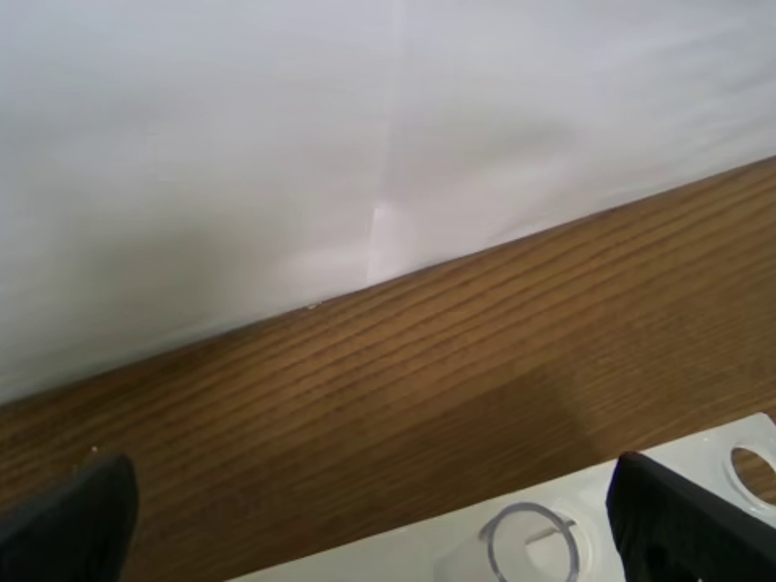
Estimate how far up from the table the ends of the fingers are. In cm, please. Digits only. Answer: 13.3
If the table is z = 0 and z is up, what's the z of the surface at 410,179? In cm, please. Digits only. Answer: 7.1
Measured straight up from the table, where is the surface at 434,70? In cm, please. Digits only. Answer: 12.2
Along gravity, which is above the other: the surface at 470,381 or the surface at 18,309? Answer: surface at 18,309
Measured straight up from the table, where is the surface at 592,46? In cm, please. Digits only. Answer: 11.8
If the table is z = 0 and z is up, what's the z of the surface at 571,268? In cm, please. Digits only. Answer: 0.0
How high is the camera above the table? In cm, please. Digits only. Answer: 23.2
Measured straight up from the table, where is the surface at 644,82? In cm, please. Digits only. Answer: 9.2
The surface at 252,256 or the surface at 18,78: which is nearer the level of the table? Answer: surface at 252,256
